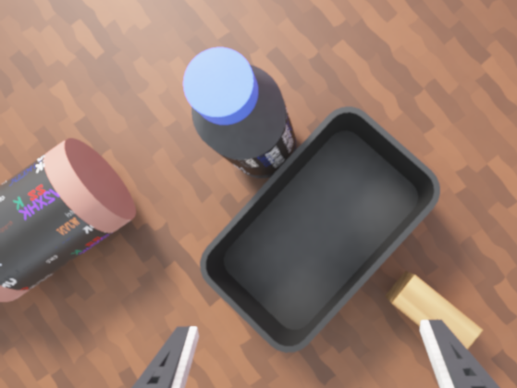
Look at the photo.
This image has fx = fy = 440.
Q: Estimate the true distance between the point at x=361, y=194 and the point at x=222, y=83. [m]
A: roughly 0.146 m
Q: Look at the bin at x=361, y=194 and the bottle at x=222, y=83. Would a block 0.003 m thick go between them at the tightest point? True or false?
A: true
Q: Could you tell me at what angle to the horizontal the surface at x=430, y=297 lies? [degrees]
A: roughly 0 deg
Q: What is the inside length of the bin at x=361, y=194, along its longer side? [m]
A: roughly 0.131 m
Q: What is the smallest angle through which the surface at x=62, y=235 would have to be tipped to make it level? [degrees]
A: roughly 48 deg
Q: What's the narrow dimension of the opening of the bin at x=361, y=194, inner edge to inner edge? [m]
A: roughly 0.075 m
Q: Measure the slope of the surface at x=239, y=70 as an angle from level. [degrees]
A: roughly 0 deg
